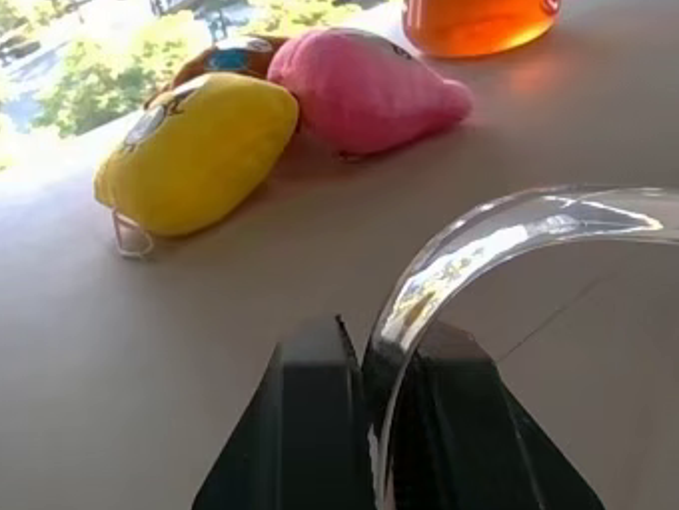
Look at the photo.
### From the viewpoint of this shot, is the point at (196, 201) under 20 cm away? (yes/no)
No

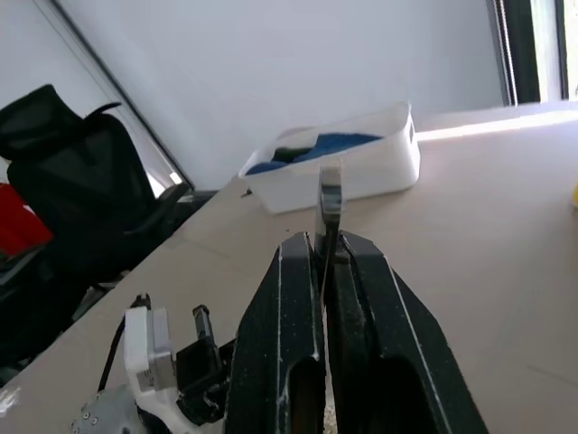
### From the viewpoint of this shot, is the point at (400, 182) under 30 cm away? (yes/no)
No

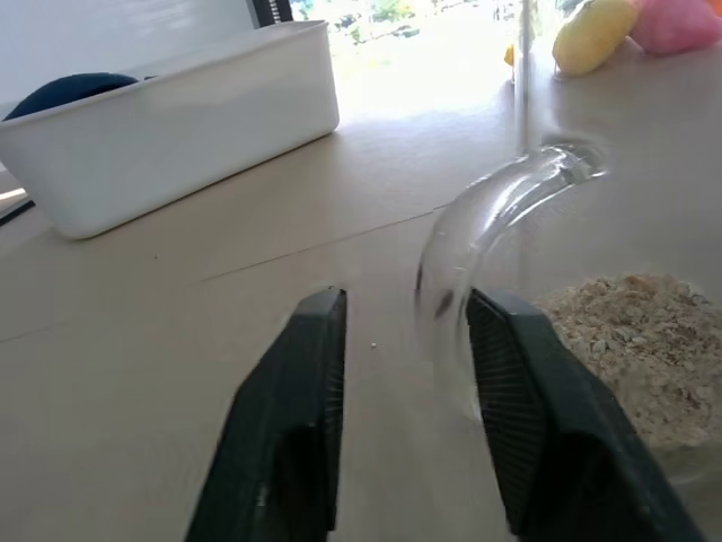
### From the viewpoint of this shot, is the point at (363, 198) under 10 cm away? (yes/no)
No

